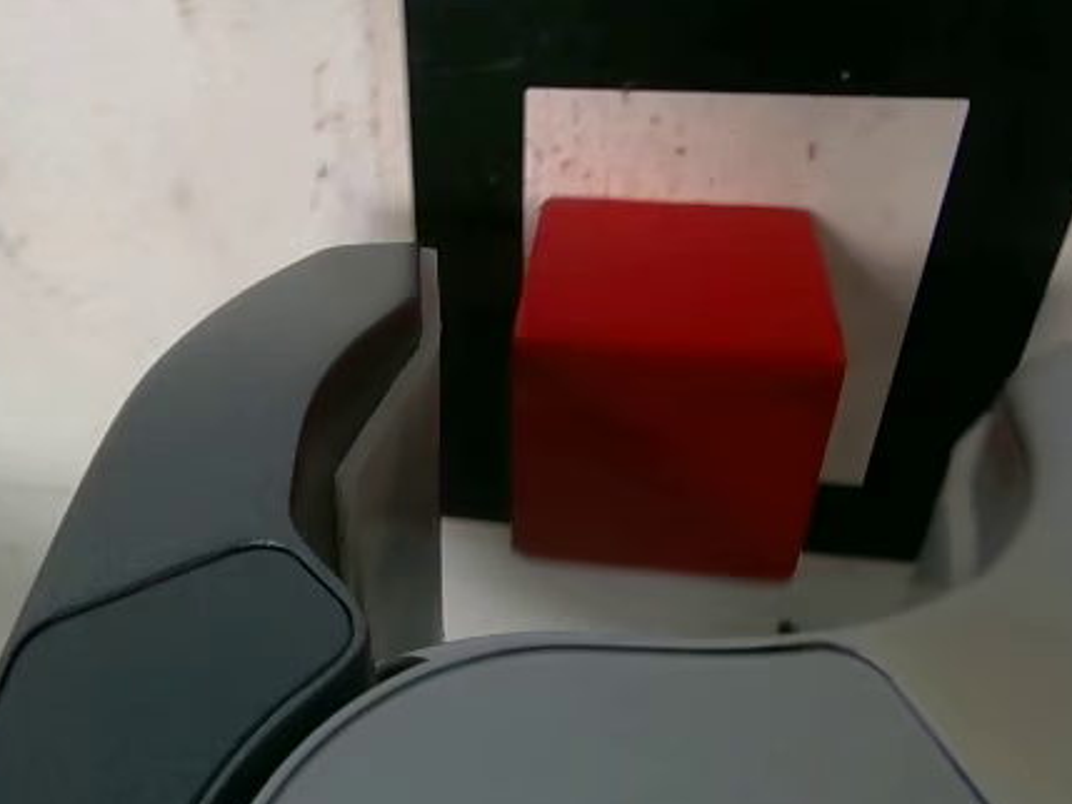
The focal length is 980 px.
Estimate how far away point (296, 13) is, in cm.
14.5
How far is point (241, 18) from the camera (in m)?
0.147
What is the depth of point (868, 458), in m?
0.171
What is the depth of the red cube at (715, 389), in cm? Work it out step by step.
True size: about 4.0 cm
Opposite edges: (513, 374), (837, 398)
Size in pixels = sqrt((837 - 513)^2 + (398 - 374)^2) = 325 px
Depth = focal length * true size / size in pixels = 980 * 4.0 / 325 = 12.1 cm
